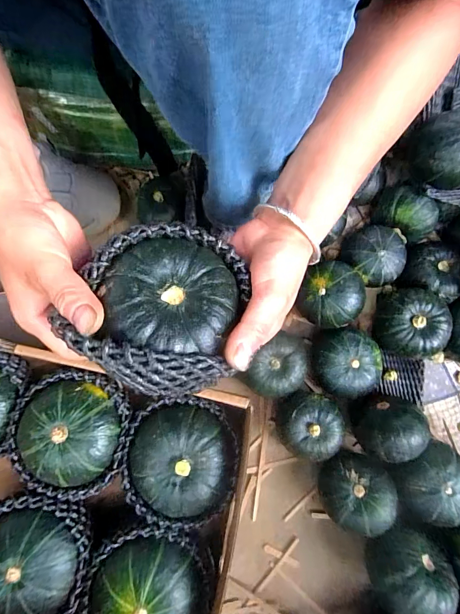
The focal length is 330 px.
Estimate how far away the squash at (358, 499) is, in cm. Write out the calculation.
Edges: (360, 453), (360, 535)
Real size ≈ 10.3 cm
Size in pixels = 535 - 453 = 82 px
Depth = focal length · real size / size in pixels = 330 · 10.3 / 82 = 41.5 cm
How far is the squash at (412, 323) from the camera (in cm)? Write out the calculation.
Edges: (371, 325), (453, 325)
Real size ≈ 11.0 cm
Size in pixels = 453 - 371 = 82 px
Depth = focal length · real size / size in pixels = 330 · 11.0 / 82 = 44.3 cm
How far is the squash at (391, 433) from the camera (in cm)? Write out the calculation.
Edges: (352, 429), (430, 429)
Real size ≈ 9.9 cm
Size in pixels = 430 - 352 = 78 px
Depth = focal length · real size / size in pixels = 330 · 9.9 / 78 = 41.9 cm
